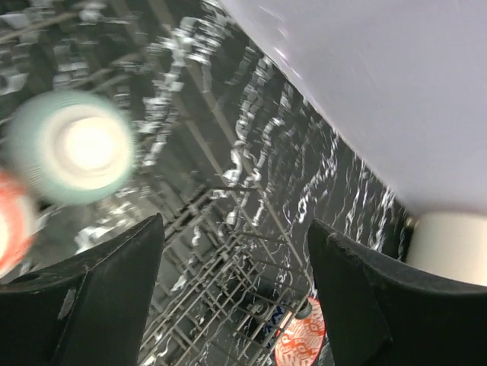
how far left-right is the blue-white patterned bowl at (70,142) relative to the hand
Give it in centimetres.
Left 13.3 centimetres.
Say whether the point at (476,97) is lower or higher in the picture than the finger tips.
Higher.
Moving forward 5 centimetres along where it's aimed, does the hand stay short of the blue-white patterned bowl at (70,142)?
Yes.
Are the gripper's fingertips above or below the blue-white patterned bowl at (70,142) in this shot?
Below.
